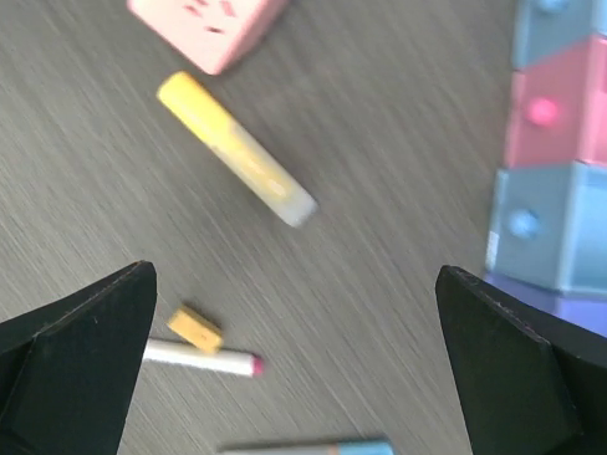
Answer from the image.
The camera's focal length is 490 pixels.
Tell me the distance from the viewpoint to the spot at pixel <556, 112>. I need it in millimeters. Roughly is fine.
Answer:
Around 298 millimeters
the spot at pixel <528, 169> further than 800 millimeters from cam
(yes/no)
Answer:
No
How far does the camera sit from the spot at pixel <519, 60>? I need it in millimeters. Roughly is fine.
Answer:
Around 338 millimeters
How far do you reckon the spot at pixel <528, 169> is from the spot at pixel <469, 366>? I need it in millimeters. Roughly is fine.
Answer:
Around 236 millimeters
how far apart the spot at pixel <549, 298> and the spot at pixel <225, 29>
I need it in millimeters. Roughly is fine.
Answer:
Around 234 millimeters
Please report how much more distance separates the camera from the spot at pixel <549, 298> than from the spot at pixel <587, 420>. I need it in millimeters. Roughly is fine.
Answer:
Around 212 millimeters
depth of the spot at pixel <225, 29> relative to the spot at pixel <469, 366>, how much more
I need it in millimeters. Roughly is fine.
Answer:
Around 124 millimeters
